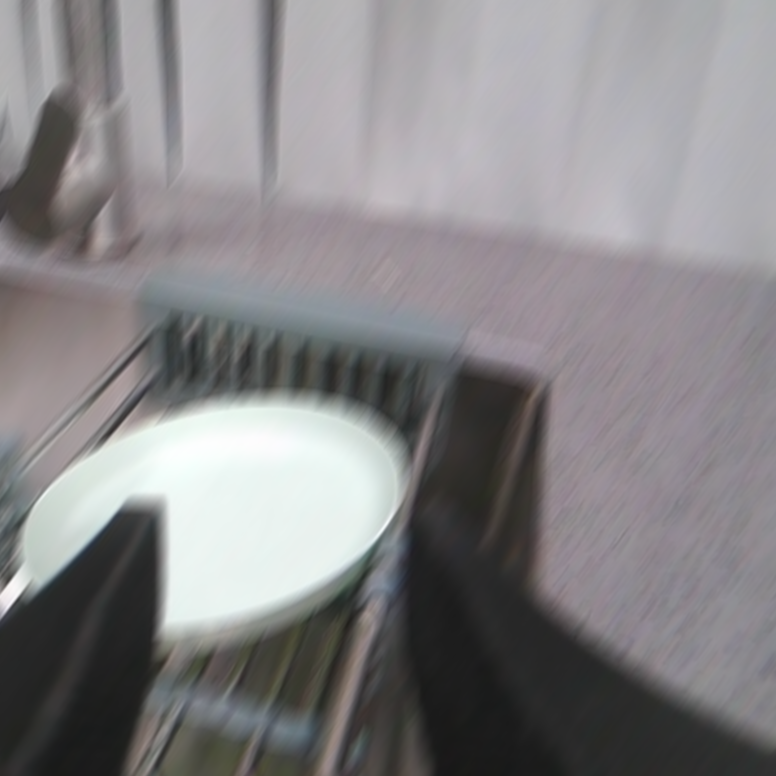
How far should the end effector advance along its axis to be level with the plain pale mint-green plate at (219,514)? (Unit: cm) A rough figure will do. About 24 centimeters.
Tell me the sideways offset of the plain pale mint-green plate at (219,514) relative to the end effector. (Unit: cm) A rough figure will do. Looks like 3 centimeters left.
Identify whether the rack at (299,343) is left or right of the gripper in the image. right
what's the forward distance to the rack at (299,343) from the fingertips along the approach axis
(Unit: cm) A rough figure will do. The rack at (299,343) is 33 centimeters ahead.
